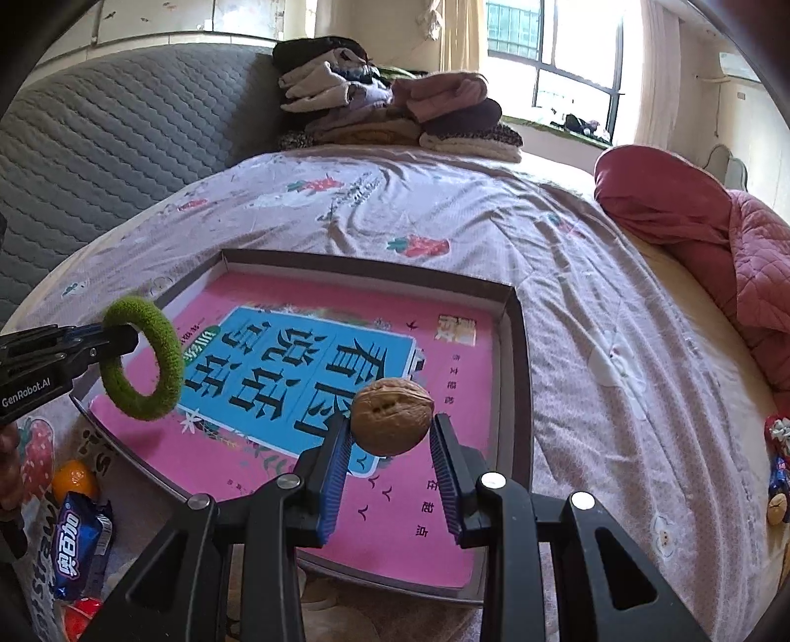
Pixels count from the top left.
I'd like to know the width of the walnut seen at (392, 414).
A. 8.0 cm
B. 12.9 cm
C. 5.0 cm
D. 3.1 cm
D

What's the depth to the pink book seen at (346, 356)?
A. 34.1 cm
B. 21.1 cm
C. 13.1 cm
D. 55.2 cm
B

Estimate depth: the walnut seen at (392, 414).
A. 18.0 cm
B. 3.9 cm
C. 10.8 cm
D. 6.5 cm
C

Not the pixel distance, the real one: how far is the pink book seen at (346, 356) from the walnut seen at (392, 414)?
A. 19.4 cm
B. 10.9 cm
B

